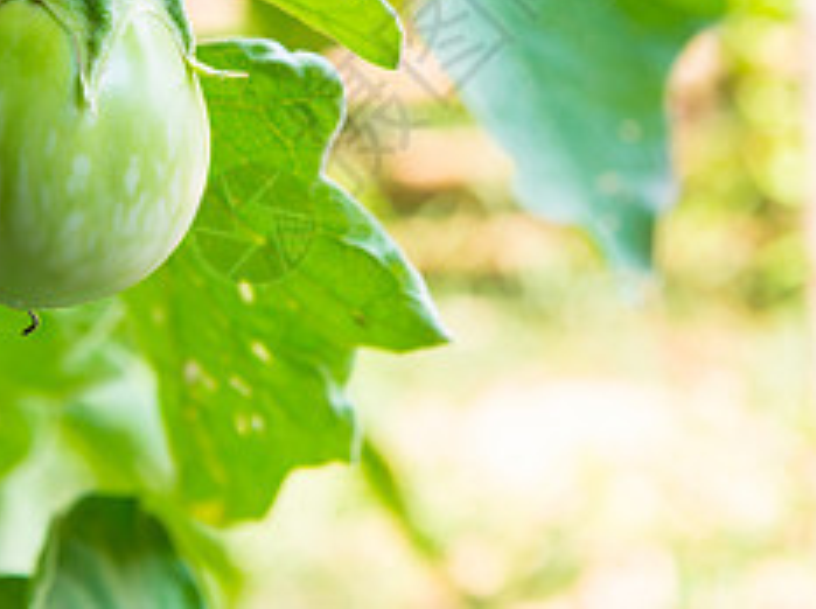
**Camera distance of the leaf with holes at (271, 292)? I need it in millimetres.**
about 392 mm

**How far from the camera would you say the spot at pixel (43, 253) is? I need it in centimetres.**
about 33.1 cm

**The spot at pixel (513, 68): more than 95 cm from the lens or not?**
no

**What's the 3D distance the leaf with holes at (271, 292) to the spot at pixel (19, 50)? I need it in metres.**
about 0.077 m

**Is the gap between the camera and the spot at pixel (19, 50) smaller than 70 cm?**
yes

